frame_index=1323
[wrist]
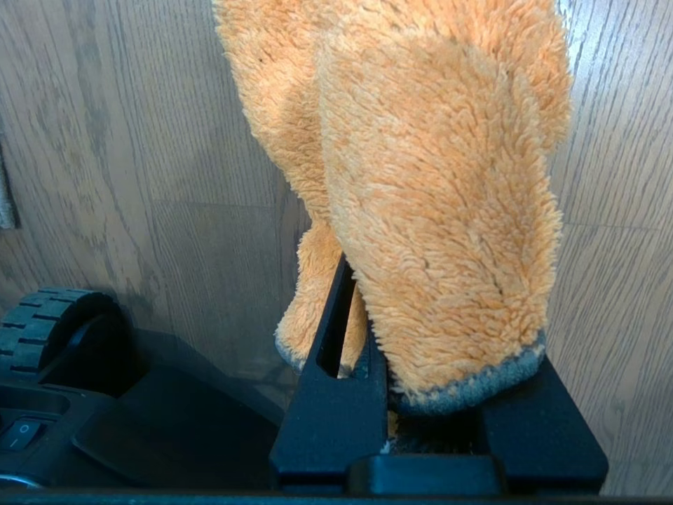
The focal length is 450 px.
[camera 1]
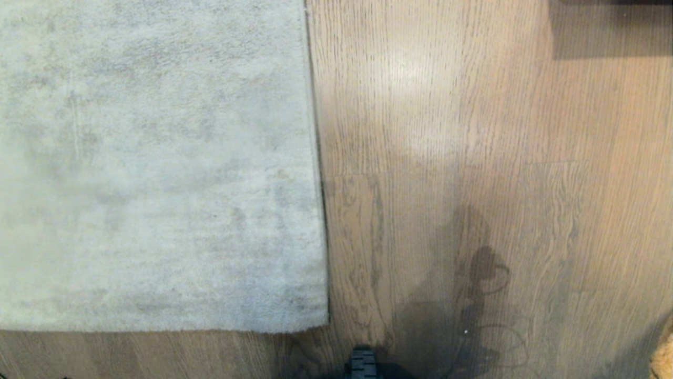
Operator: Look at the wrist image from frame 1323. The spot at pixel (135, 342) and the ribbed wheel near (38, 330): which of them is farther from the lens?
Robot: Farther: the spot at pixel (135, 342)
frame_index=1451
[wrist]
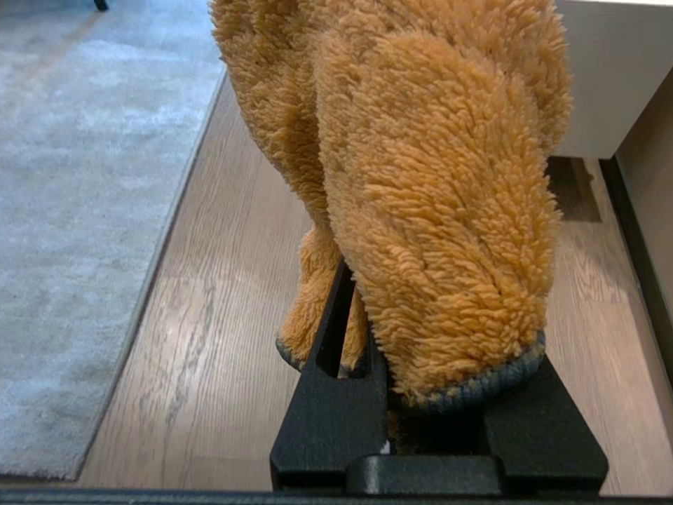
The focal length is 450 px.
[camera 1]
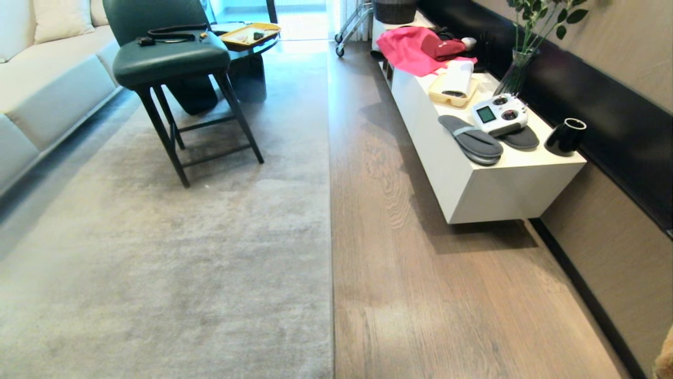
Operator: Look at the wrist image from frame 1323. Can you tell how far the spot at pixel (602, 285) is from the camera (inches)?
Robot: The depth is 17.4 in.
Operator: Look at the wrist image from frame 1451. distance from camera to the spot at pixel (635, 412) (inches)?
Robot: It's 27.2 in away.
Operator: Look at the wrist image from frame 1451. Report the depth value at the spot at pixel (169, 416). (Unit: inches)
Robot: Estimated at 28.2 in.
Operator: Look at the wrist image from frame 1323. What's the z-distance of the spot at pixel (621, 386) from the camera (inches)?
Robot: It's about 19.3 in away.
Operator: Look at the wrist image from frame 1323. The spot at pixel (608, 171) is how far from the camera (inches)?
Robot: That's 15.6 in.
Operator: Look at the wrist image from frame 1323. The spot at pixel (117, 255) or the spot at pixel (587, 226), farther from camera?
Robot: Looks like the spot at pixel (117, 255).
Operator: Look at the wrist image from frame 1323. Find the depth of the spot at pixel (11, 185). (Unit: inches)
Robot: Approximately 19.4 in.
